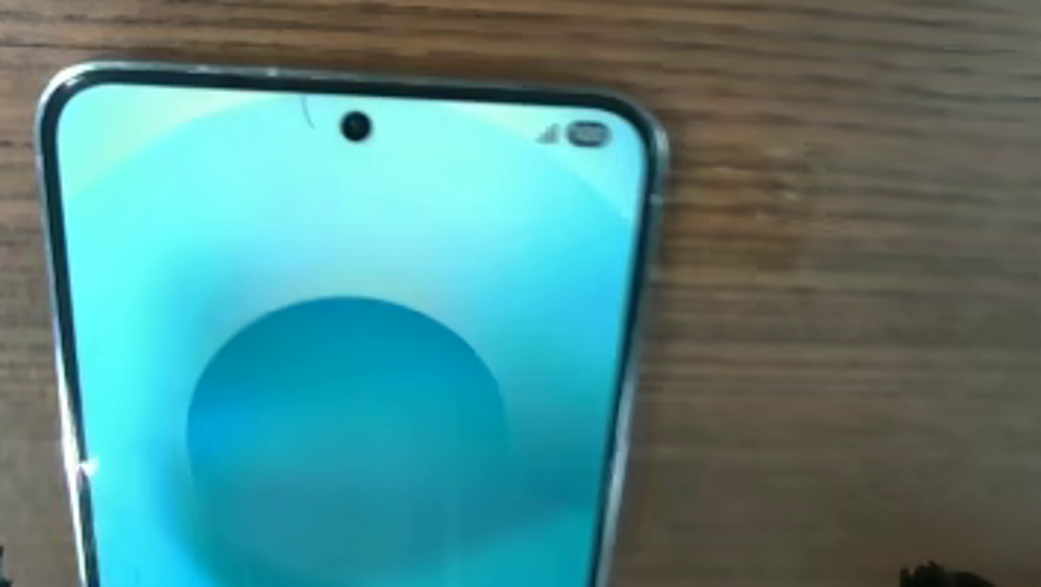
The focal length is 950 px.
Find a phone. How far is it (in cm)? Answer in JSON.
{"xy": [347, 245], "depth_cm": 11.2}
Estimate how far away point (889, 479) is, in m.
0.141
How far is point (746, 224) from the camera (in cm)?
12.5
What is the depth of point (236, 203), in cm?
11.0
